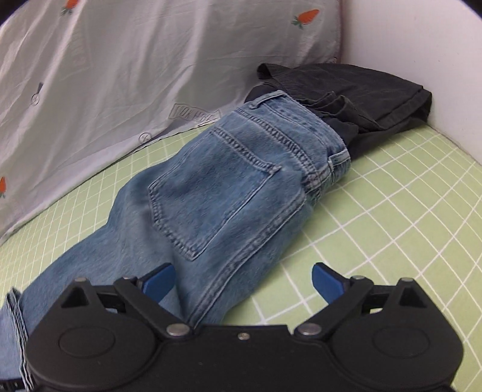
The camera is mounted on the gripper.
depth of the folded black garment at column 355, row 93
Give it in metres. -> 0.359
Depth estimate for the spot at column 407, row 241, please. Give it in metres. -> 0.198
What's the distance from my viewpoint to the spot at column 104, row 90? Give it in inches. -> 13.2
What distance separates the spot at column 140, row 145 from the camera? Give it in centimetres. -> 43.9
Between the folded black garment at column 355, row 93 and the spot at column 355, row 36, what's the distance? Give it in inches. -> 8.2
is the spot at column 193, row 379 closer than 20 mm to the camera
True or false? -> False
